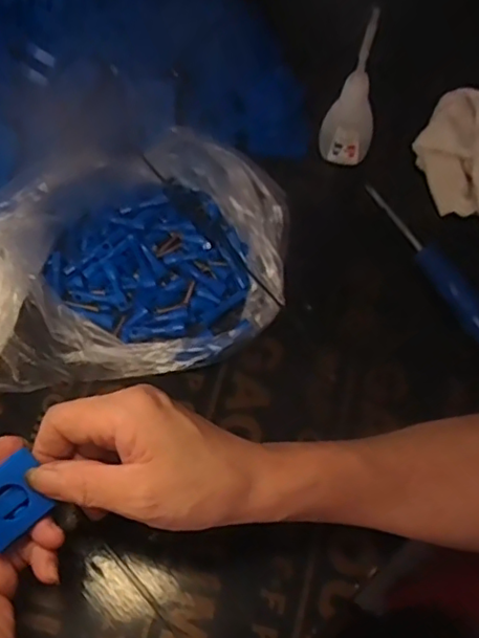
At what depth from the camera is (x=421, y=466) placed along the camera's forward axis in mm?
320

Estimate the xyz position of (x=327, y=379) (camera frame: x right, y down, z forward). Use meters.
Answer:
(0.056, 0.042, 0.411)

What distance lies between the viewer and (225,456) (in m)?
0.295

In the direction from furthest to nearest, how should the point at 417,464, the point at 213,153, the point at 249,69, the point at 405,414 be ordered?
the point at 249,69
the point at 213,153
the point at 405,414
the point at 417,464

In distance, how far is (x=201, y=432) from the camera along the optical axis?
0.987ft

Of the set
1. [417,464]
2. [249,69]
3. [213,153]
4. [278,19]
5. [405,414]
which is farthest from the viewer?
[278,19]

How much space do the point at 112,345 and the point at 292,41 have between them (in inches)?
23.26

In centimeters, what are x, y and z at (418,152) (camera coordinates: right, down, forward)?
(12.6, -11.1, 49.6)

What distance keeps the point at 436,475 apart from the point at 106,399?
0.172m

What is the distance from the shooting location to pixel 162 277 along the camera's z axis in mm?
443

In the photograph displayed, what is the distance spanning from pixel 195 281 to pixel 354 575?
0.218 m

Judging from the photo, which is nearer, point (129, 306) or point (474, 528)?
point (474, 528)

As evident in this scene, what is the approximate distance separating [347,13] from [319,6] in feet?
0.140

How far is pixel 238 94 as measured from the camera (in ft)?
1.746

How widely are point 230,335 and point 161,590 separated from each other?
0.164m

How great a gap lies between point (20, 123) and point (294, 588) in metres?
0.392

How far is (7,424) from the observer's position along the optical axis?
1.270 feet

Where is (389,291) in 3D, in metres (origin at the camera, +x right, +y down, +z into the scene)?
(0.098, -0.013, 0.439)

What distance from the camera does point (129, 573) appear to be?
13.27 inches

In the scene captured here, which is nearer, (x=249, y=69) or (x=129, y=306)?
(x=129, y=306)

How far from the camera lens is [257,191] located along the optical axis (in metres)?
0.438

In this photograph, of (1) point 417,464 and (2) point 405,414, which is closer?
(1) point 417,464

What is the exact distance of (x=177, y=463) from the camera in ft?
0.933
